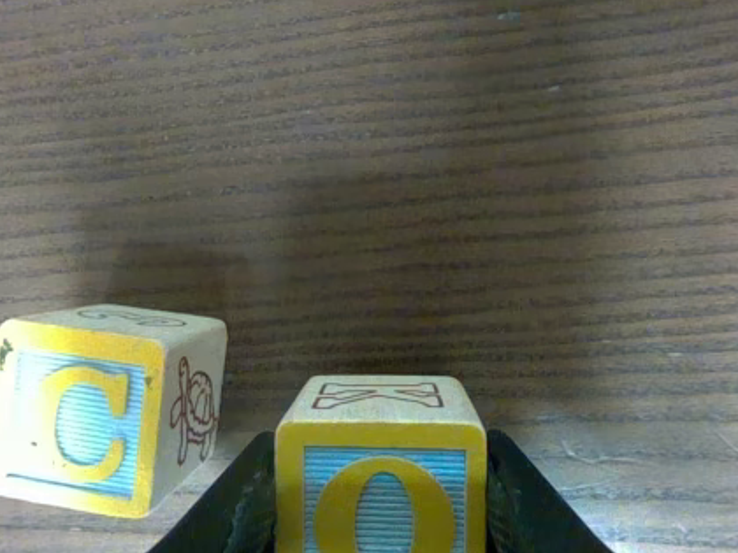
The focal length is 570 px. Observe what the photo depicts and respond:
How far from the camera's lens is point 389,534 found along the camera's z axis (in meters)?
0.08

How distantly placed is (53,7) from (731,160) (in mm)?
144

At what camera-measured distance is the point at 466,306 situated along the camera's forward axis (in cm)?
11.6

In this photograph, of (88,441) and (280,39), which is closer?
(88,441)

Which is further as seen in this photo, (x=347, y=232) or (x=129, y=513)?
(x=347, y=232)

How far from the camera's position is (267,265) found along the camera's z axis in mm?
120

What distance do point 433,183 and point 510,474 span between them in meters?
0.06

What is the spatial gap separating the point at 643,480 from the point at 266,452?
3.05 inches

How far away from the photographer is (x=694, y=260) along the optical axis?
0.366 feet

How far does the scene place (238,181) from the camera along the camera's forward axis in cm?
11.9

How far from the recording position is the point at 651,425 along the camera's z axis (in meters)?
0.11

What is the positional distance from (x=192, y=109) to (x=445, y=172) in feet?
0.18

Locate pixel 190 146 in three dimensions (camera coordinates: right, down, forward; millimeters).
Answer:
(-38, -27, 120)

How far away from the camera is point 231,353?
12.1cm

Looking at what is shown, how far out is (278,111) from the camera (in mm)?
118

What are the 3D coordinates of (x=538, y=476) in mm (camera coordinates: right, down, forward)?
(23, 27, 79)

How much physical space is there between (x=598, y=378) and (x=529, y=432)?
18mm

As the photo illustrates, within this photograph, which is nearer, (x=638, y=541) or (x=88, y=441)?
(x=88, y=441)

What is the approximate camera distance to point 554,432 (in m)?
0.12

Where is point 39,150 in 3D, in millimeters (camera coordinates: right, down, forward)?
(-72, -28, 123)

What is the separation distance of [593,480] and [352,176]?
0.08m
